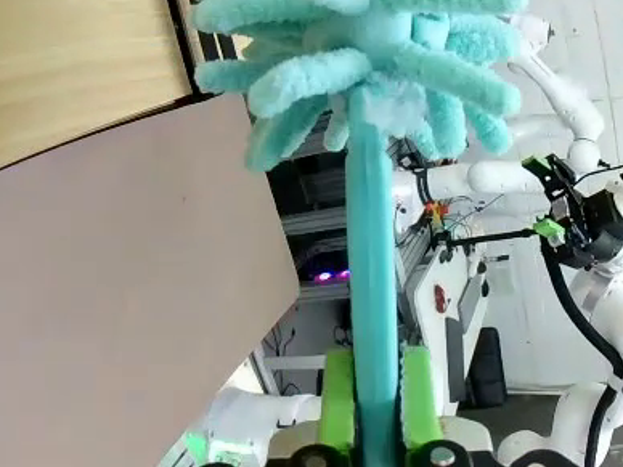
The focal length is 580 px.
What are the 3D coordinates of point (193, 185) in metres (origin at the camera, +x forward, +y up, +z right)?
(0.815, 0.068, -0.168)

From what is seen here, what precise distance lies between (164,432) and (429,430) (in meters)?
0.653

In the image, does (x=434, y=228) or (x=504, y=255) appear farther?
(x=504, y=255)

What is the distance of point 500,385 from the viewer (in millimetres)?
2856

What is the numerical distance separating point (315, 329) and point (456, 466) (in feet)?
9.417

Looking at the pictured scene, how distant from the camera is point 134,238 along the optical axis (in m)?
0.700

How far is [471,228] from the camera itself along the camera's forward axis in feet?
8.497

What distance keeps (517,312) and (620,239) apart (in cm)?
301.5

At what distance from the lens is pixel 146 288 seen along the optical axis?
710 millimetres

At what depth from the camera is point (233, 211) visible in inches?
35.38

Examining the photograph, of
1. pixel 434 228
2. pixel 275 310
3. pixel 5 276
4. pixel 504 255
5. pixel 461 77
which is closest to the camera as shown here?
pixel 461 77

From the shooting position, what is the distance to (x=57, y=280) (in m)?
0.586

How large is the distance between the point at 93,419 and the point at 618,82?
327.3 centimetres

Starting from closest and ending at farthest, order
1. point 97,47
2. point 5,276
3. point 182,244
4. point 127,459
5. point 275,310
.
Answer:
point 97,47, point 5,276, point 127,459, point 182,244, point 275,310

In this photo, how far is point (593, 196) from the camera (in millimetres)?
715

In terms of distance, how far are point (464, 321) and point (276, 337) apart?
84.6cm

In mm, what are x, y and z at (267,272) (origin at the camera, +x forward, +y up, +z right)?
(964, -63, -74)

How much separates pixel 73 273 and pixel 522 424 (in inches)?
146.41

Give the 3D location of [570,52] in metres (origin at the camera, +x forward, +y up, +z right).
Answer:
(3.014, 1.060, 1.469)

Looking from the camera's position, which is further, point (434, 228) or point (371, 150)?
point (434, 228)

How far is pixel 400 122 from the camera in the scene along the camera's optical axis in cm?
12.2

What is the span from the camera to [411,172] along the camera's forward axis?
195.7 centimetres
